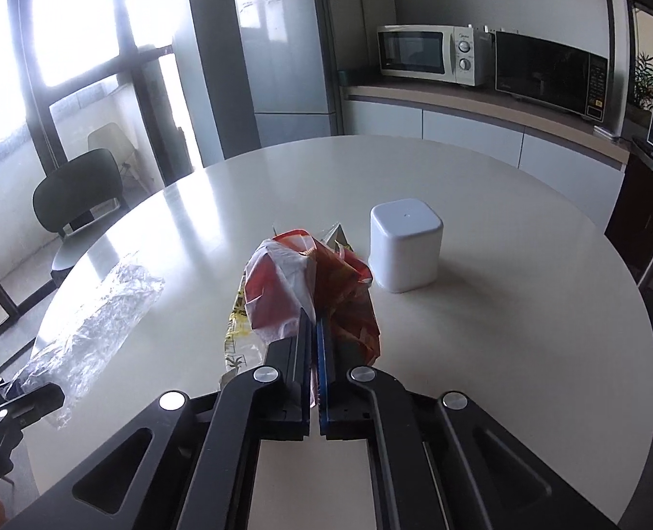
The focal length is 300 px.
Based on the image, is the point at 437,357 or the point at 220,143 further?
the point at 220,143

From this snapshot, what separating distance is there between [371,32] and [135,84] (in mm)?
1438

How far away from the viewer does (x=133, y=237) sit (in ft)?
1.257

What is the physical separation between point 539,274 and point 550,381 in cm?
12.3

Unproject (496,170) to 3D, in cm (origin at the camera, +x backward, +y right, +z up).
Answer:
(-43.0, 29.3, 15.5)

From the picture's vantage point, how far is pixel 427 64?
93.7 cm

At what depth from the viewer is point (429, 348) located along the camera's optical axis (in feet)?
0.702

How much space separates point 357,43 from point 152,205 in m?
1.161

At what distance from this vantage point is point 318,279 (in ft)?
0.408

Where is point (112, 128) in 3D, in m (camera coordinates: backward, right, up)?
(-1.652, -1.616, 1.007)

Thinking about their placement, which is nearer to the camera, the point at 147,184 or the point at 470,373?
the point at 470,373

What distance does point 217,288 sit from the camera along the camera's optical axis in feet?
0.945

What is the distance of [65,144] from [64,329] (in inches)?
79.68

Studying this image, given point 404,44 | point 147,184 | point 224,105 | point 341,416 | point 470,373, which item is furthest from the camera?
point 147,184

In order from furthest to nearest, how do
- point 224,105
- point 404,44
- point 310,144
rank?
point 224,105 → point 404,44 → point 310,144

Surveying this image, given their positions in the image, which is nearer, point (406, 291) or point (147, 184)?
point (406, 291)

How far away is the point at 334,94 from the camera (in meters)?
1.128

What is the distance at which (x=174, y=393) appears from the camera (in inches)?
2.67

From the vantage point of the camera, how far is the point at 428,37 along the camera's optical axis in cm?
85.2

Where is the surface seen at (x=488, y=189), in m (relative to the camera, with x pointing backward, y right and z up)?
(-0.385, 0.240, 0.108)

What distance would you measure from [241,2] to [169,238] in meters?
1.349

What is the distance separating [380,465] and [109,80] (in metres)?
2.162

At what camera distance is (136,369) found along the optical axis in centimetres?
21.3
